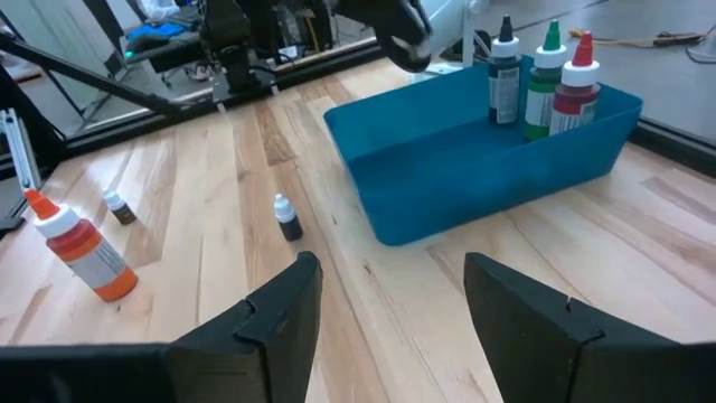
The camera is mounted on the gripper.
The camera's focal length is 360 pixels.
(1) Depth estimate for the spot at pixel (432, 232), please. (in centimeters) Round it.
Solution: 32 cm from the camera.
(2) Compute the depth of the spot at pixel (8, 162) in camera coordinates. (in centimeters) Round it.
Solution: I'd estimate 65 cm.
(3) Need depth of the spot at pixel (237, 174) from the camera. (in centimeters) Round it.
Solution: Roughly 49 cm from the viewpoint.
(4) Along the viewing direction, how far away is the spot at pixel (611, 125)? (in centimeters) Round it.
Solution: 30 cm or so.
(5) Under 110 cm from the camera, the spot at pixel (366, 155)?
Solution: yes
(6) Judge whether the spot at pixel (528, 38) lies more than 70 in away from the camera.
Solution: yes
